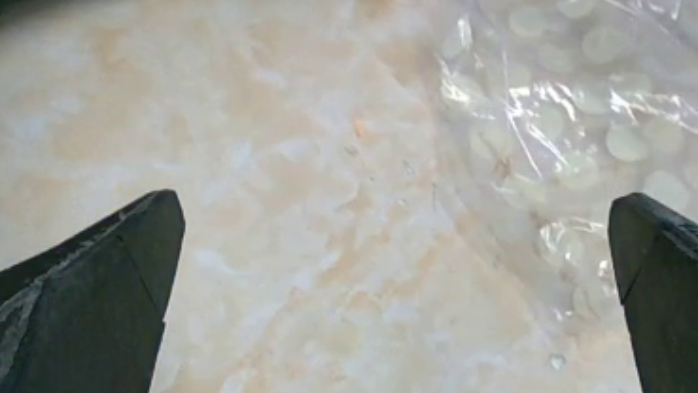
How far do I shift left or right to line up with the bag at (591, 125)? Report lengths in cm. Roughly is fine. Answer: right: 13 centimetres
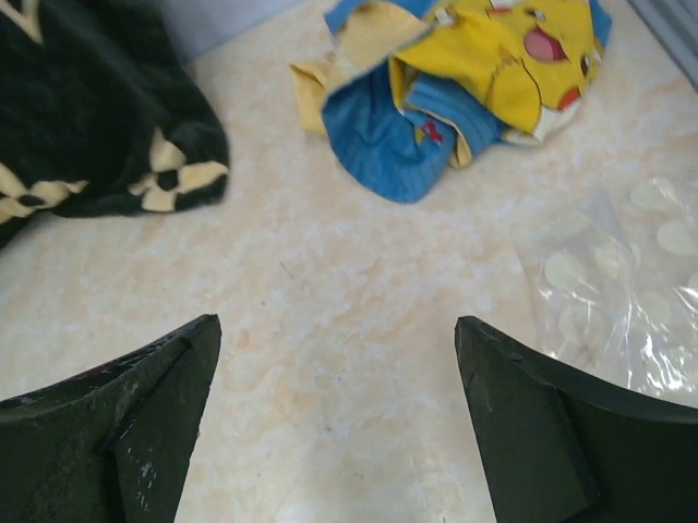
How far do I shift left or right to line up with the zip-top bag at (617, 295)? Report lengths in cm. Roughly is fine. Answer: right: 20 centimetres
